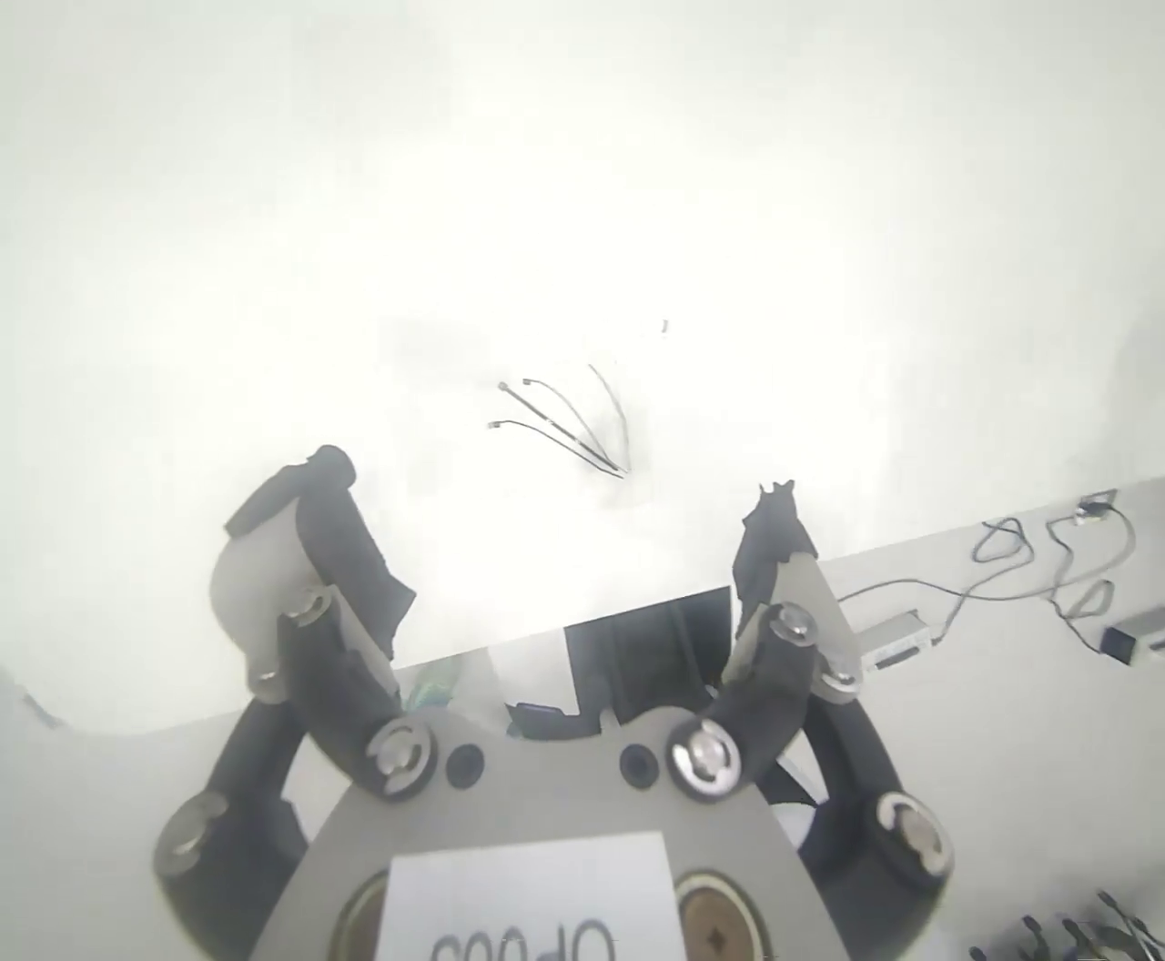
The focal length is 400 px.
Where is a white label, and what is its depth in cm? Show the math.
Location: (588, 899)
Edges: (386, 896), (673, 896)
Size in the image = 673 - 386 = 287 px
Real size ≈ 3.4 cm
Distance from the camera = focal length · real size / size in the image = 400 · 3.4 / 287 = 4.7 cm
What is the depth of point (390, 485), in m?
0.27
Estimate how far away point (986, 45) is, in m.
0.23
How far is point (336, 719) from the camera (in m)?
0.07
